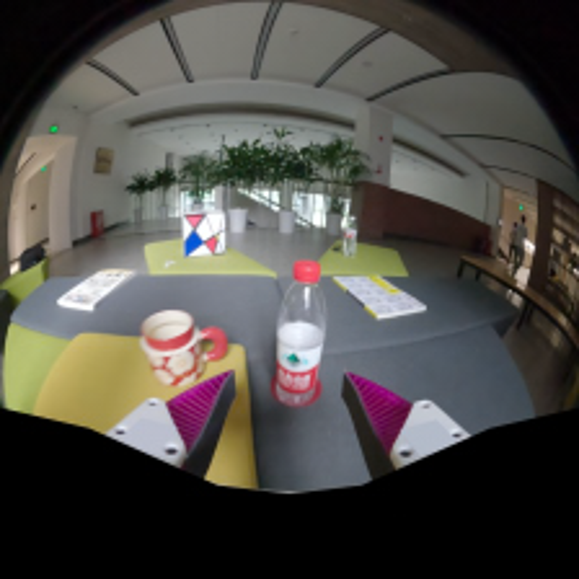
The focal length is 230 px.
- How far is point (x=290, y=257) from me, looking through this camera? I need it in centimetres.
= 260.4
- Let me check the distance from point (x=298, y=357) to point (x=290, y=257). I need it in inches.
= 93.1
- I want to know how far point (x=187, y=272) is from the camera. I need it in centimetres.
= 83.4
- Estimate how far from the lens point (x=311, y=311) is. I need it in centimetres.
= 26.3
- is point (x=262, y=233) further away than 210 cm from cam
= yes
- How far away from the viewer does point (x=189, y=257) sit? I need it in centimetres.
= 102.9
